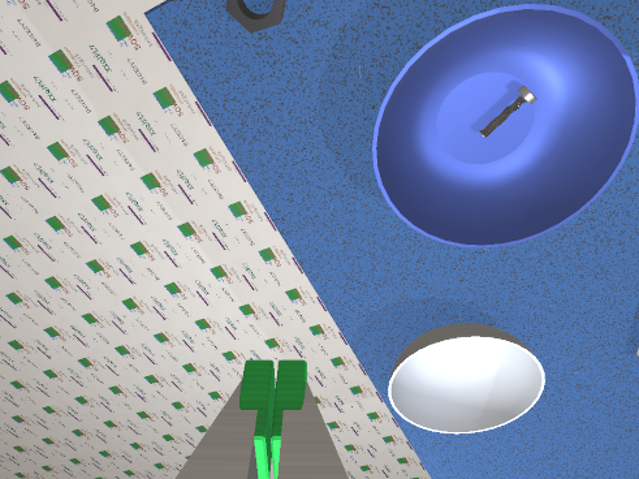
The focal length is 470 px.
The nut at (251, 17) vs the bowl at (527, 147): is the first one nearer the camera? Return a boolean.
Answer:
True
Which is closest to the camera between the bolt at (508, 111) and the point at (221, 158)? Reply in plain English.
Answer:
The bolt at (508, 111) is in front.
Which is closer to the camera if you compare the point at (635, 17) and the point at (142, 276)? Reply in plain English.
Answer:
Pretty sure it's the point at (635, 17).
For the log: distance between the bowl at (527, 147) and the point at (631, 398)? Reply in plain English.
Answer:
About 15.6 inches apart.
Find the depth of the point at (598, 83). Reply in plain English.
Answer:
I'd say 13.2 inches.
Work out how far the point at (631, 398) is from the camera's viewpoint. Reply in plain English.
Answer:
I'd say 22.8 inches.
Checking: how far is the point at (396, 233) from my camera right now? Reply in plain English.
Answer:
I'd say 17.9 inches.
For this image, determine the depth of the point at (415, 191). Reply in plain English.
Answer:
Estimated at 15.6 inches.
